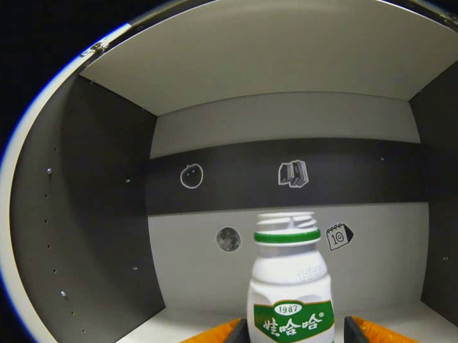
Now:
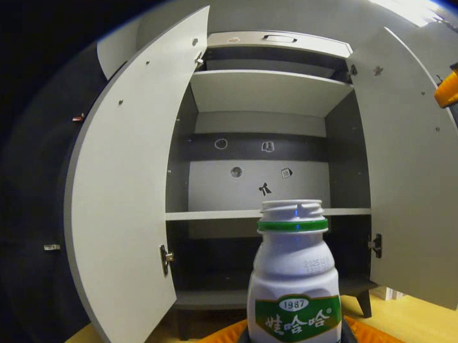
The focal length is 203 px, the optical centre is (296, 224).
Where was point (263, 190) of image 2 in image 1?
hidden
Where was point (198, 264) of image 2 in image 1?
hidden
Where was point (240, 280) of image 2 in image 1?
hidden
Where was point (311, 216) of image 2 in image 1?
moved
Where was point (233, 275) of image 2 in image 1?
hidden
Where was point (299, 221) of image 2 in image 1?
moved
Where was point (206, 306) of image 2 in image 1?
out of view
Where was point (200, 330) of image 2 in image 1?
out of view
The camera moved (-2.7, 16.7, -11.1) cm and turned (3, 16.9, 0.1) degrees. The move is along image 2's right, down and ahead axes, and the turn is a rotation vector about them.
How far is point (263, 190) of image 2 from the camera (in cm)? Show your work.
Match in image 1: hidden, so can't triangulate
Estimated depth ≈ 66.8 cm
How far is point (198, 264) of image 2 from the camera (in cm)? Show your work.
Match in image 1: hidden, so can't triangulate
Estimated depth ≈ 60.0 cm
